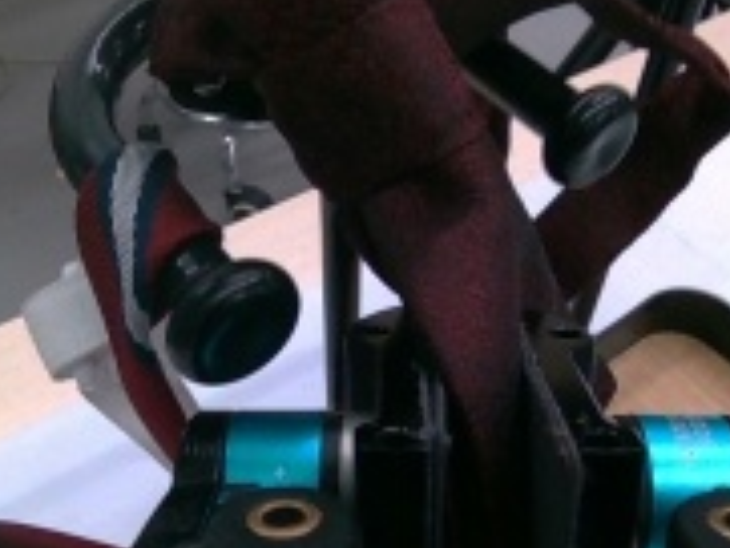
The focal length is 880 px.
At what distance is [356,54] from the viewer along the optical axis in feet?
0.28

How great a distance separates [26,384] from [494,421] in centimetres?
28.0

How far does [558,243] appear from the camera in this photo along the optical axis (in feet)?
0.43

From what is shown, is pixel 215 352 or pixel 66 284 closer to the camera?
pixel 215 352

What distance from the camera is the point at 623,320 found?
28.8cm

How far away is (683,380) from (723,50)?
0.26 metres

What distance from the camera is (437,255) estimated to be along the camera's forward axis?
0.09 m

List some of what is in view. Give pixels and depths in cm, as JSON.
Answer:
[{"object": "dark red strap", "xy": [413, 163], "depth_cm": 8.6}, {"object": "pegs", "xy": [231, 320], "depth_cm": 7.6}]

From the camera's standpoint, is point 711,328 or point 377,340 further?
point 711,328

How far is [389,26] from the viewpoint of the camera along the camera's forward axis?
3.29 inches

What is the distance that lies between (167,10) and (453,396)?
4.8 centimetres

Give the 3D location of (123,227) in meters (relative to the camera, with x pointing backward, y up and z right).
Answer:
(-0.086, 0.004, -0.024)

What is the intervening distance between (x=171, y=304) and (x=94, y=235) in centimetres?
1.7

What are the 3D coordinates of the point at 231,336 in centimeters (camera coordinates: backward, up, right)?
(-7.4, -0.5, -1.1)

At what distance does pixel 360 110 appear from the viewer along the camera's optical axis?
0.279ft

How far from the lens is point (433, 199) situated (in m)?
0.09

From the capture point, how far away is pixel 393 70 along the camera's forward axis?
0.276ft

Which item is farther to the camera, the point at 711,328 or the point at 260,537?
the point at 711,328
